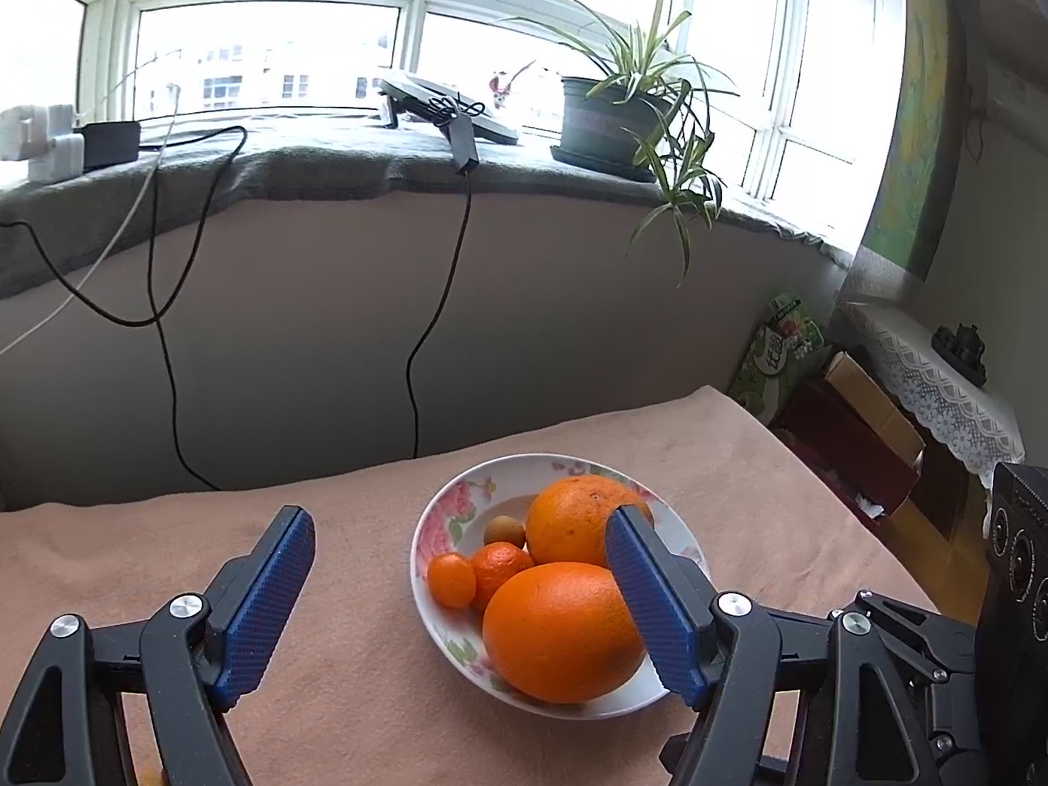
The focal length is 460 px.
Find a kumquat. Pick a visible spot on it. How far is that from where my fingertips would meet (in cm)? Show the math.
Where the fingertips would meet: pixel (459, 509), depth ≈ 13.1 cm
Kumquat: pixel (452, 580), depth ≈ 21.3 cm
Forward = object depth - fingertip depth = 21.3 - 13.1 = 8.2 cm
Right of the fingertips ≈ -0.3 cm
Down from the fingertips ≈ 5.9 cm
Straight-line distance = √(forward² + right² + down²) = √(8.2² + (-0.3)² + 5.9²) = 10.1 cm
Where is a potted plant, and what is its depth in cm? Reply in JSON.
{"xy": [619, 113], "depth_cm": 45.0}
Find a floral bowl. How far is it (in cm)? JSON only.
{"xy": [438, 534], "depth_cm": 25.3}
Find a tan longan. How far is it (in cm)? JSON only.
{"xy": [505, 531], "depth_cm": 25.8}
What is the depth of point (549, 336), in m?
0.52
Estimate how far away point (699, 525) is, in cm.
31.1
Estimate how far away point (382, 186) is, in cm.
34.6
